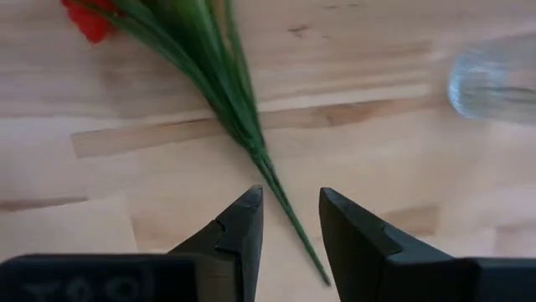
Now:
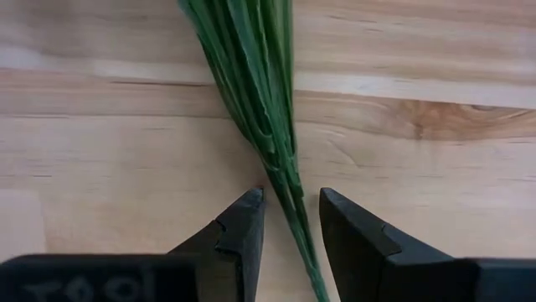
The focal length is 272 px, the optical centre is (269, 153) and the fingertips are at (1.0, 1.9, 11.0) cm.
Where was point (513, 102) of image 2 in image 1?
[378, 97]
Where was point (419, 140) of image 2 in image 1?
[333, 126]
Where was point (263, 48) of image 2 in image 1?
[239, 95]
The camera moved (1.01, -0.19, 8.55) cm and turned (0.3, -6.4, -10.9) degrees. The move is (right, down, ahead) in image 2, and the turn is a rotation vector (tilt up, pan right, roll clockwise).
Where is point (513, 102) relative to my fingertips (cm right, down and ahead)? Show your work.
Match in image 1: (378, 97)
Lens distortion: small
With the camera's turn undone = (378, 97) rotated by (-0.3, 6.4, 10.9) degrees = (424, 121)
Shift in x = 424 - 513 = -89 px
Pixels from centre = 424 - 269 = 155 px
Depth = (focal length * move right - pixels from centre * move ahead) / shift = (272 * 1.01 - 155 * 8.55) / (-89) = (274.72 - 1325.25) / (-89) = -1050.53 / (-89) = 11.8 cm
Right of the camera = (x - centre x) * depth / focal length = (513 - 269) * 11.8 / 272 = 10.6 cm
Down from the camera = (y - centre y) * depth / focal length = (102 - 153) * 11.8 / 272 = -2.2 cm
From the fingertips = (right, down, depth) - fingertips = (10.6, -2.2, 11.8) - (1.0, 1.9, 11.0) = (9.6, -4.1, 0.8) cm
Between the fingers? no
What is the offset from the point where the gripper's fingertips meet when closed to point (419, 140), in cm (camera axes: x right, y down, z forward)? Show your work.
Match in image 1: (333, 126)
Lens distortion: small
With the camera's turn undone = (333, 126) rotated by (-0.3, 6.4, 10.9) degrees = (370, 142)
Shift in x = 370 - 419 = -49 px
Pixels from centre = 370 - 269 = 101 px
Depth = (focal length * move right - pixels from centre * move ahead) / shift = (272 * 1.01 - 101 * 8.55) / (-49) = (274.72 - 863.55) / (-49) = -588.83 / (-49) = 12.0 cm
Right of the camera = (x - centre x) * depth / focal length = (419 - 269) * 12.0 / 272 = 6.6 cm
Down from the camera = (y - centre y) * depth / focal length = (140 - 153) * 12.0 / 272 = -0.6 cm
From the fingertips = (right, down, depth) - fingertips = (6.6, -0.6, 12.0) - (1.0, 1.9, 11.0) = (5.6, -2.5, 1.0) cm
Between the fingers? no
